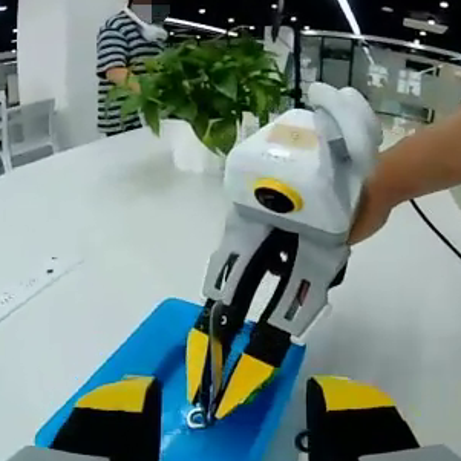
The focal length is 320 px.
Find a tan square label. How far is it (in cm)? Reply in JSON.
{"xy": [291, 137], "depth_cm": 15.3}
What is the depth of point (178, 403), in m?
0.23
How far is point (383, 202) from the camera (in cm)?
21.6
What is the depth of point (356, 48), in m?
4.92
